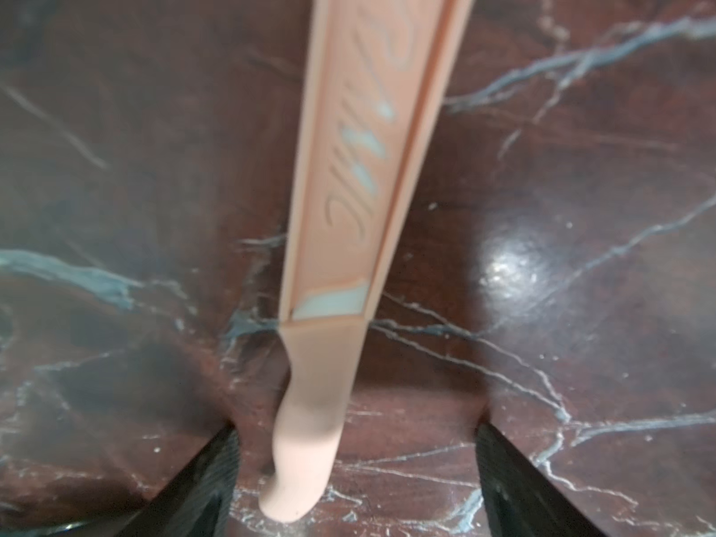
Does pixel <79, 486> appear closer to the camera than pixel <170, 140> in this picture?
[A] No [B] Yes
A
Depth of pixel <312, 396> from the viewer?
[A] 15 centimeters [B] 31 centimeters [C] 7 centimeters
C
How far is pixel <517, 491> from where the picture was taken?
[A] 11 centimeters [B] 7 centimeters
B
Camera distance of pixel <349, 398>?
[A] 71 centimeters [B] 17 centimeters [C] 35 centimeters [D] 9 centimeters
D
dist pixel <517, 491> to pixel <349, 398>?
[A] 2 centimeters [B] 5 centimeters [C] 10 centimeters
B
